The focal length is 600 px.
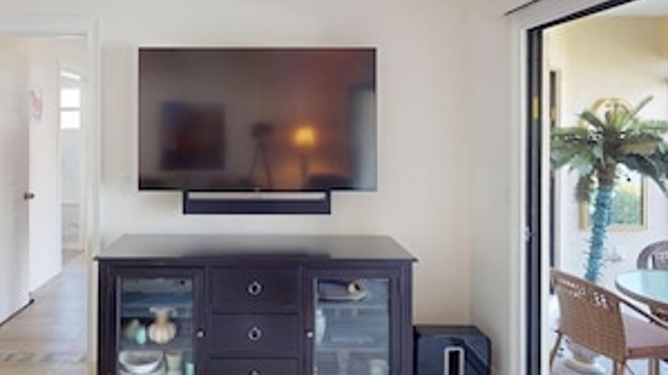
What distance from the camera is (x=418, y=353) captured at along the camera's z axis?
3260 mm

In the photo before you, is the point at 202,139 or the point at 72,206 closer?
the point at 202,139

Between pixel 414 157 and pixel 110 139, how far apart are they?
1.77 meters

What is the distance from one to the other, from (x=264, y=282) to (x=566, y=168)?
2346 millimetres

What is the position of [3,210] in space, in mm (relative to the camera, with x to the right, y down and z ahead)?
(-2412, 171, 4138)

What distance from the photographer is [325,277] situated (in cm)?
304

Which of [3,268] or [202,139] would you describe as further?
[3,268]

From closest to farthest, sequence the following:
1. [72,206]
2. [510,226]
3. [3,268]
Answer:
[510,226]
[3,268]
[72,206]

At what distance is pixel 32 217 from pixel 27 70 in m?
1.27

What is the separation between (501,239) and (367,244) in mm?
684

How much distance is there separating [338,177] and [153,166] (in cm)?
102

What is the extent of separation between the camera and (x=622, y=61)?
4965 millimetres

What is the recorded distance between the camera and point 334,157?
3304 mm

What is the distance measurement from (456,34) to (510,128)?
0.76 m

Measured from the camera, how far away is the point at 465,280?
3651 millimetres

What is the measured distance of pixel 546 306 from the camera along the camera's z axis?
308 cm

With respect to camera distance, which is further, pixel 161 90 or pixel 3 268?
pixel 3 268

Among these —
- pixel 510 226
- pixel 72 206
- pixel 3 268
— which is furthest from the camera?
pixel 72 206

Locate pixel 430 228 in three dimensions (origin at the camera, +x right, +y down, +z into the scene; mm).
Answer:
(538, 238, 3623)

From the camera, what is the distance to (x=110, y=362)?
2.87m

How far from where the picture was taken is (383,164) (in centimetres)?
356

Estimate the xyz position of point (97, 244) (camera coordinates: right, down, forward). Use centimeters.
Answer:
(-139, 33, 338)

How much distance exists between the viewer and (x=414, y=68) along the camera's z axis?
3541mm
